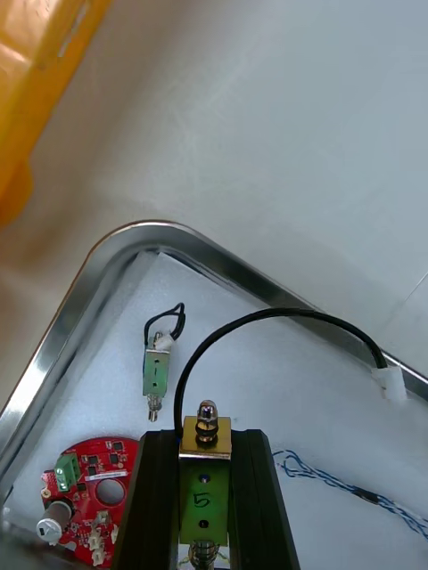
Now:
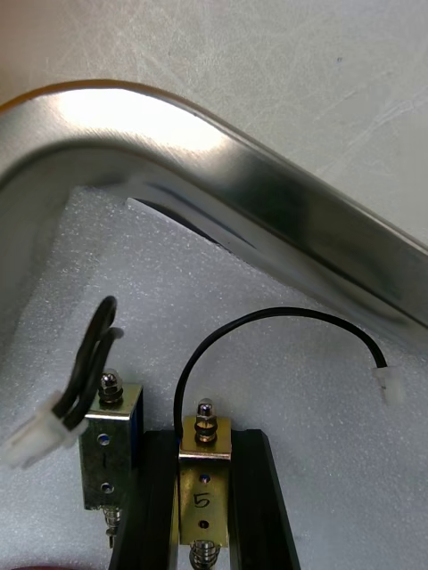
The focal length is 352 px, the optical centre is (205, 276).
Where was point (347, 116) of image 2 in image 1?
[257, 221]
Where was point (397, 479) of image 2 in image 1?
[281, 384]
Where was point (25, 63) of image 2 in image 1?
[110, 190]
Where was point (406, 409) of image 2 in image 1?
[284, 350]
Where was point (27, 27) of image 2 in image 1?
[112, 175]
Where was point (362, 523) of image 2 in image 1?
[266, 407]
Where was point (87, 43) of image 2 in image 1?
[141, 183]
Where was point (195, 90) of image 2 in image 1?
[190, 207]
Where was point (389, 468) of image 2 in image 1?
[278, 379]
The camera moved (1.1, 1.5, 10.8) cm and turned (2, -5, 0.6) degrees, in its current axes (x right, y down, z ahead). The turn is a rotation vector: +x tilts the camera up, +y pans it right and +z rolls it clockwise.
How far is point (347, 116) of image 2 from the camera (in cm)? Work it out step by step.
In image 1: (257, 221)
Lens distortion: small
With the camera's turn undone = (257, 221) rotated by (-2, 5, -0.6) degrees = (288, 232)
Disparity in y = 232 − 116 = 116 px
Pixels from centre = 232 − 276 = -44 px
Depth = (focal length × move down − pixels from centre × move ahead) / disparity = (352 × 1.5 − (-44) × 10.8) / 116 = (528 − (-475.2)) / 116 = 1003.2 / 116 = 8.6 cm
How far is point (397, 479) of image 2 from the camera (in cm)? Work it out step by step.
In image 1: (281, 384)
Lens distortion: small
With the camera's turn undone = (281, 384) rotated by (-2, 5, -0.6) degrees = (316, 399)
Disparity in x = 316 − 397 = -81 px
Pixels from centre = 316 − 205 = 111 px
Depth = (focal length × move right − pixels from centre × move ahead) / disparity = (352 × 1.1 − 111 × 10.8) / (-81) = (387.2 − 1198.8) / (-81) = -811.6 / (-81) = 10.0 cm
